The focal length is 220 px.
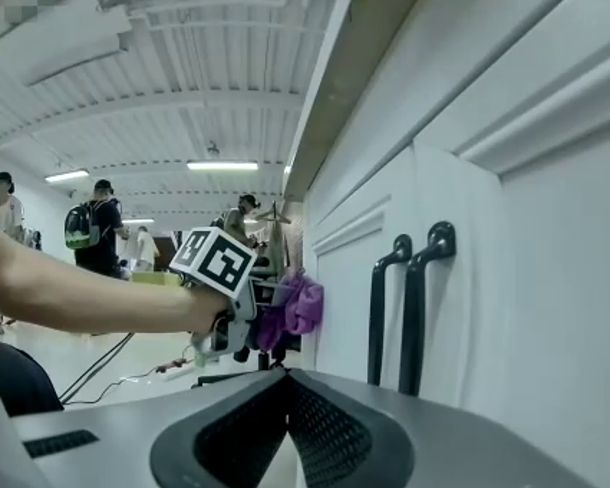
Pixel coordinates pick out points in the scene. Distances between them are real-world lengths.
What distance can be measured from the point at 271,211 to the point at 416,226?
7.938 ft

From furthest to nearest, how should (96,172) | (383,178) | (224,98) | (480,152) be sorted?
(96,172), (224,98), (383,178), (480,152)

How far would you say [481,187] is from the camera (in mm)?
84

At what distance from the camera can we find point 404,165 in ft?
0.471

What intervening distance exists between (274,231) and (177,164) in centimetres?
294.6

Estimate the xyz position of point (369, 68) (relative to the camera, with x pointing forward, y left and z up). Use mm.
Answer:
(171, -61, 163)

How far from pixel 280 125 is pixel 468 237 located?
11.552 ft

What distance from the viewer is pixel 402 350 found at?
0.095 meters

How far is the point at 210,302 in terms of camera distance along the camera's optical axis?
0.248 metres

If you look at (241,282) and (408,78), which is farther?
(241,282)

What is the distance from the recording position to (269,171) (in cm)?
433.8

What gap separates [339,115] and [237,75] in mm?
2787

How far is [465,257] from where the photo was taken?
0.298 feet

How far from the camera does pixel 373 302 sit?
0.442 ft

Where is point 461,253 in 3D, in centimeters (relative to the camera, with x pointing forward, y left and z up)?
(9.4, -7.6, -0.3)

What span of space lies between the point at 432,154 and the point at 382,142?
0.209ft

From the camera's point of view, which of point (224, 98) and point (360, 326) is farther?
point (224, 98)

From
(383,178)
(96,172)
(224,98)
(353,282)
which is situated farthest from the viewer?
(96,172)

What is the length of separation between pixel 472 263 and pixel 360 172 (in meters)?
0.146

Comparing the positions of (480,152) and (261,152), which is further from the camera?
(261,152)

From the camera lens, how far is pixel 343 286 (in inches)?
9.75

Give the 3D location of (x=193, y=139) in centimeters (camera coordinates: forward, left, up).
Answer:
(318.0, 181.2, 175.8)

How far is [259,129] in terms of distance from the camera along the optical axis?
10.335ft
